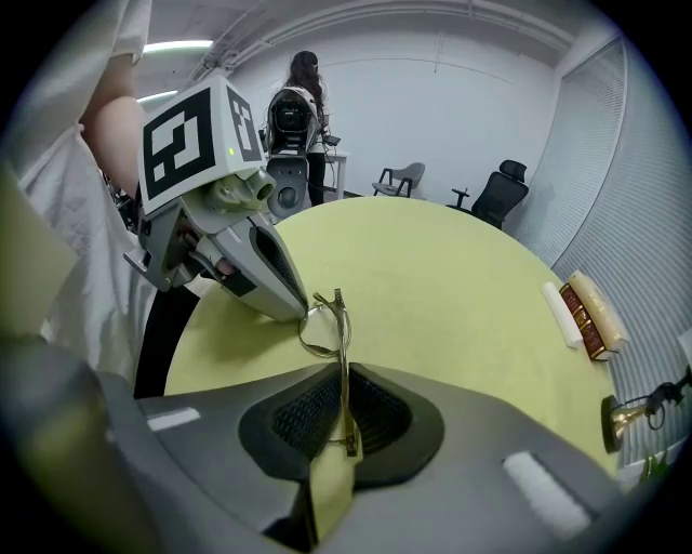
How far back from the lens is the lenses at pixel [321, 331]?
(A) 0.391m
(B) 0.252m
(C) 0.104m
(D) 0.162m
(D) 0.162m
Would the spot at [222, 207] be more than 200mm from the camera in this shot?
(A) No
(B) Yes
(A) No
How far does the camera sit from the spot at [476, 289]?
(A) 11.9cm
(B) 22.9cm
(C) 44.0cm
(B) 22.9cm
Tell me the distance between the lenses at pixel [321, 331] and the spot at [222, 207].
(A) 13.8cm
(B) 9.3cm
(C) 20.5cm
(A) 13.8cm
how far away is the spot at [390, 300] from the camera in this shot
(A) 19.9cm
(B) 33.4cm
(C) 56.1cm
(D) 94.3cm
(A) 19.9cm
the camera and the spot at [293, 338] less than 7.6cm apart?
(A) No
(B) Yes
(A) No
